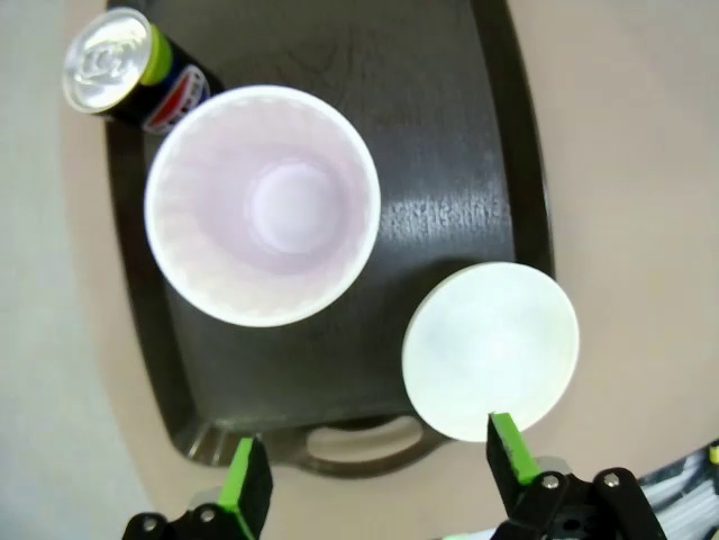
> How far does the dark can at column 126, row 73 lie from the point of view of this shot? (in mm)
~139 millimetres
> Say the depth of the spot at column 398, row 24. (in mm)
~244 millimetres
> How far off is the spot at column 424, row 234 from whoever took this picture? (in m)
~0.267 metres
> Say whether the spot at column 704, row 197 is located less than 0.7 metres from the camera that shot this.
yes
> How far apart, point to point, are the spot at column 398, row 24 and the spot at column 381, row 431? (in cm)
~29.3 centimetres
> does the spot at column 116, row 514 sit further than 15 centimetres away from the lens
yes
